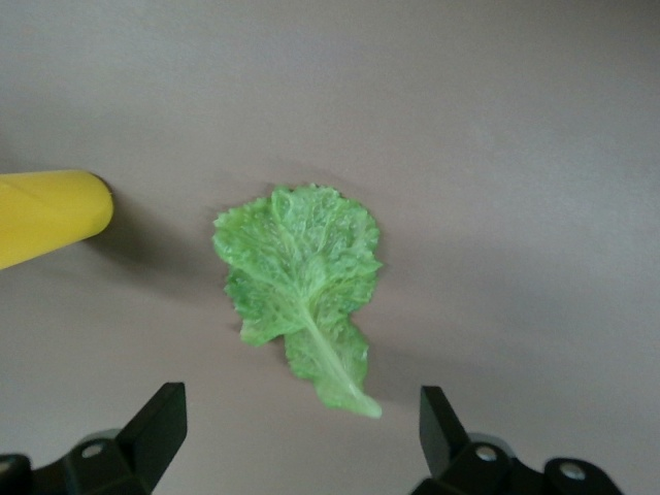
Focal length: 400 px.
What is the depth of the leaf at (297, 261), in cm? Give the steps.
Actual size ≈ 13.5 cm
Edges: (297, 188), (297, 375)
Size in pixels = 375 − 188 = 187 px
Depth = focal length × actual size / size in pixels = 400 × 13.5 / 187 = 28.9 cm
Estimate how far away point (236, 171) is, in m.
0.278
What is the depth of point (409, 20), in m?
0.255
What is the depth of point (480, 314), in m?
0.303
